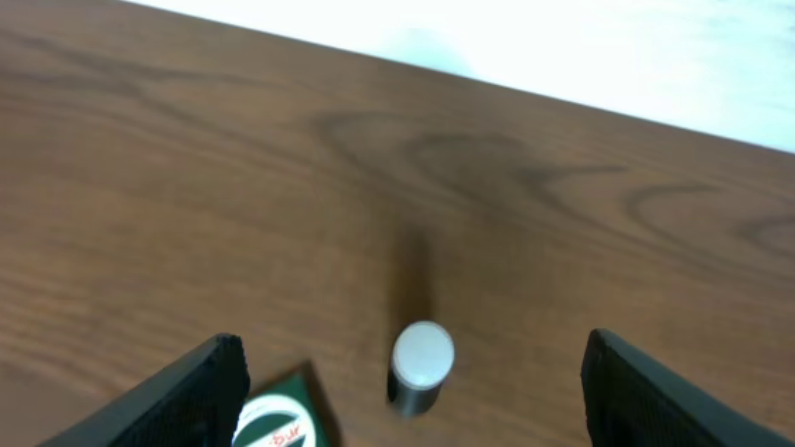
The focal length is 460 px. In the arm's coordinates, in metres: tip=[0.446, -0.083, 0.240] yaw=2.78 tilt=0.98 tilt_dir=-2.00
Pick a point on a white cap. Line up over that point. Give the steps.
White cap: at (423, 347)
Spot straight below the gripper: (359, 425)
Offset right in the image ≈ 0.026 m
Offset up in the image ≈ 0.029 m
Image right, in the arm's axes = (cos(yaw), sin(yaw)) = (cos(2.78), sin(2.78)) = (-0.935, 0.354)
Image up, in the arm's axes = (-sin(yaw), cos(yaw)) = (-0.354, -0.935)
Move = offset right · image right + offset up · image up = 0.026 · (-0.935, 0.354) + 0.029 · (-0.354, -0.935) = (-0.035, -0.018) m
New position = tip + move = (0.446, -0.083) + (-0.035, -0.018) = (0.411, -0.101) m
Distance to move = √((-0.035)² + (-0.018)²) = 0.039 m
Lined up already (within 0.02 m)? 0.039 ≥ 0.02, so no
